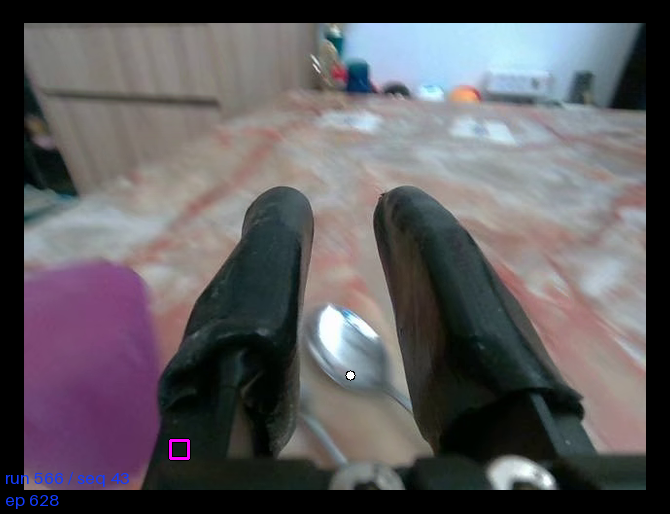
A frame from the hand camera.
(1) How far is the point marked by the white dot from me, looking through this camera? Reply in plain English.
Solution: 20.8 cm from the camera.
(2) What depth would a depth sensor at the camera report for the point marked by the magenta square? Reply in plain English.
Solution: Roughly 6.2 cm from the viewpoint.
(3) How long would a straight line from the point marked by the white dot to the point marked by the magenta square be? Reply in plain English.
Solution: Somewhere around 15.3 cm.
